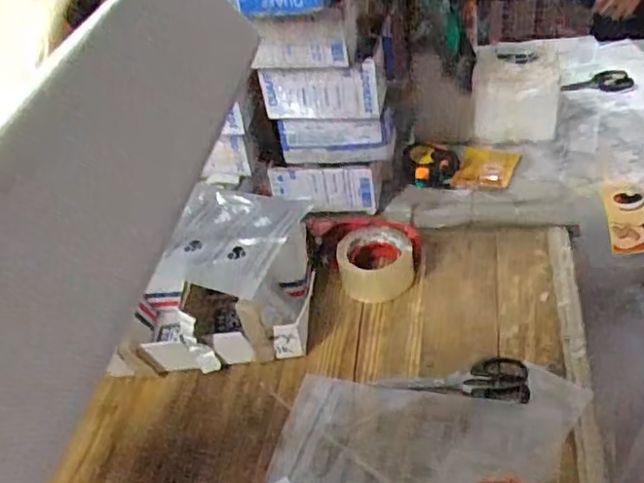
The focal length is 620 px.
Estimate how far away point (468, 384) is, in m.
0.72
